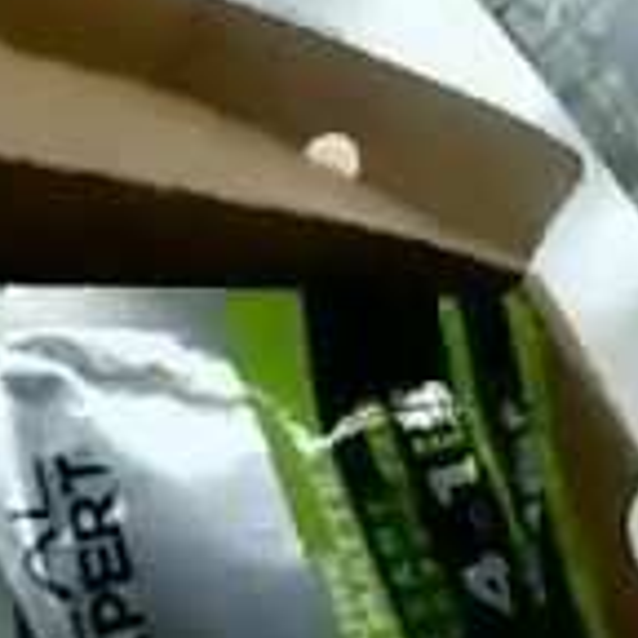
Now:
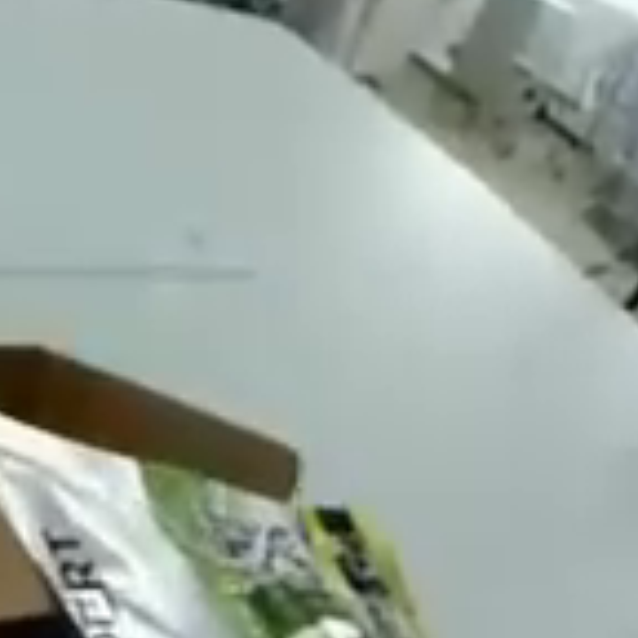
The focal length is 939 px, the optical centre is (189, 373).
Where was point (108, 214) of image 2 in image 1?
out of view
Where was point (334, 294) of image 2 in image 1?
hidden
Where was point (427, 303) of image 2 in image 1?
hidden
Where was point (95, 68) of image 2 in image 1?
out of view
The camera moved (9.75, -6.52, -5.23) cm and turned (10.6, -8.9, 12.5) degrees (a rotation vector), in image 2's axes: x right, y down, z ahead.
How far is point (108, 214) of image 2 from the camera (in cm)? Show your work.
Match in image 1: out of view, so can't triangulate
Depth by eye ≈ 60.3 cm
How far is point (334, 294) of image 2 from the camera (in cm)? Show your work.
Match in image 1: hidden, so can't triangulate
Depth by eye ≈ 63.5 cm
